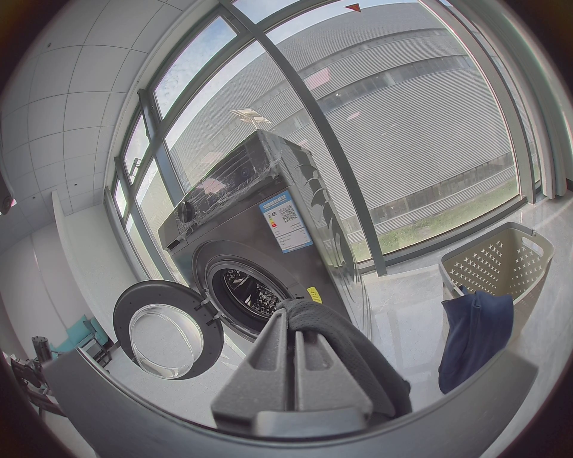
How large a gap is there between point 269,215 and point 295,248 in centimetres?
8.2

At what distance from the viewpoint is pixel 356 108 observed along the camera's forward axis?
756mm

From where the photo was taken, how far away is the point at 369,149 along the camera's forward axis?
0.826m

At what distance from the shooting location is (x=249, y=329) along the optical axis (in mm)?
510

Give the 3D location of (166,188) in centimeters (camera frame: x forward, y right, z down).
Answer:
(134.6, -125.6, -42.0)

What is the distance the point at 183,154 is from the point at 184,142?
118mm

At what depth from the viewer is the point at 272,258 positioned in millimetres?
332

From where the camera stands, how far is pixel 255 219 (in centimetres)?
31.1

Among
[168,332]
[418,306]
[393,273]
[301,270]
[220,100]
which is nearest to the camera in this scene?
[301,270]

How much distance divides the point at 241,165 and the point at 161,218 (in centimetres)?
221.5

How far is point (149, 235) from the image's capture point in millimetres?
2141

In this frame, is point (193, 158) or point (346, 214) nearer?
point (346, 214)

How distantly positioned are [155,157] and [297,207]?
189.9 cm

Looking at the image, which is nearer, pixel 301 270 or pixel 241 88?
pixel 301 270

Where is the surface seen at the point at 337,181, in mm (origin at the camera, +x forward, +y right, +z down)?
(926, 322, -299)

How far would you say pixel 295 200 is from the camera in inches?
10.70

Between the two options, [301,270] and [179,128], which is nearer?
[301,270]

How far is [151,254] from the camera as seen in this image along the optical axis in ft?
6.907

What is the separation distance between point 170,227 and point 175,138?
4.964 feet

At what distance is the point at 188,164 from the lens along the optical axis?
52.89 inches

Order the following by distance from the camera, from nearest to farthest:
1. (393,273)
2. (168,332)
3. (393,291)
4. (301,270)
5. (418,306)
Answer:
(301,270)
(168,332)
(418,306)
(393,291)
(393,273)

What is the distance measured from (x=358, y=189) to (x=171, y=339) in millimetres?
1076

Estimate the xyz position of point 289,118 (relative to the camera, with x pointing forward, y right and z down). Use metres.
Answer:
(0.891, 0.020, -0.725)
